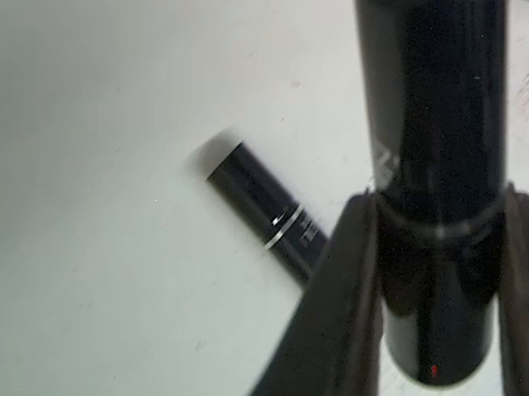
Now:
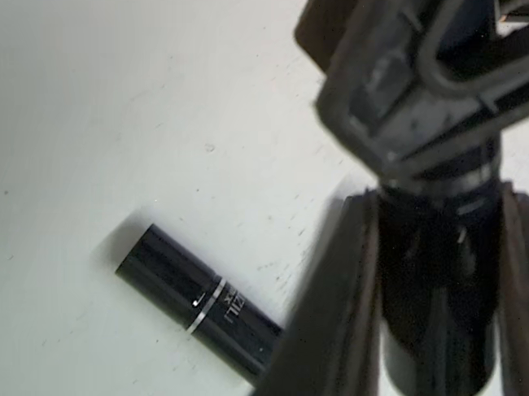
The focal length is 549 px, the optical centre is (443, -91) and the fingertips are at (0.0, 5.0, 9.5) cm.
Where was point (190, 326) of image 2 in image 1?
[268, 242]
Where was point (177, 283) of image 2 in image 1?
[260, 200]
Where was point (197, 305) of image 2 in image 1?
[276, 224]
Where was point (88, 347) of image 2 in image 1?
[176, 242]
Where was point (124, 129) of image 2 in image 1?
[221, 52]
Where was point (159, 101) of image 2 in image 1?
[254, 32]
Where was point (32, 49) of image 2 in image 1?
out of view
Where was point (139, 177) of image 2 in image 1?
[231, 99]
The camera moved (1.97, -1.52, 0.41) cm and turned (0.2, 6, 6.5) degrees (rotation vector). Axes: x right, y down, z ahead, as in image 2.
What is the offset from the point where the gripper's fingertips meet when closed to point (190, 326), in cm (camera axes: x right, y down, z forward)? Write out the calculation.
Same point in image 1: (268, 242)
Lens distortion: small
Corrected for the turn = (268, 242) rotated by (-0.2, -6, -6.5) degrees = (243, 279)
Shift in x = 243 - 190 = 53 px
Pixels from centre = 243 - 443 = -200 px
Depth = (focal length · move right - pixels from centre · move ahead) / shift = (549 · 1.97 - (-200) · 0.41) / 53 = (1081.53 - (-82)) / 53 = 1163.53 / 53 = 22.0 cm
Right of the camera ≈ -10.1 cm
Down from the camera ≈ 15.7 cm
From the fingertips = (right, down, depth) - fingertips = (-10.1, 15.7, 22.0) - (0.0, 5.0, 9.5) = (-10.1, 10.7, 12.5) cm
Would the fingertips close on that exact spot? no
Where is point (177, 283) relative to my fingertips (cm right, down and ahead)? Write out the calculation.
Same point in image 1: (260, 200)
Lens distortion: small
Corrected for the turn = (260, 200) rotated by (-0.2, -6, -6.5) degrees = (230, 237)
Shift in x = 230 - 177 = 53 px
Pixels from centre = 230 - 443 = -213 px
Depth = (focal length · move right - pixels from centre · move ahead) / shift = (549 · 1.97 - (-213) · 0.41) / 53 = (1081.53 - (-87.33)) / 53 = 1168.86 / 53 = 22.1 cm
Right of the camera ≈ -10.7 cm
Down from the camera ≈ 14.2 cm
From the fingertips = (right, down, depth) - fingertips = (-10.7, 14.2, 22.1) - (0.0, 5.0, 9.5) = (-10.7, 9.2, 12.6) cm
Would the fingertips close on that exact spot? no
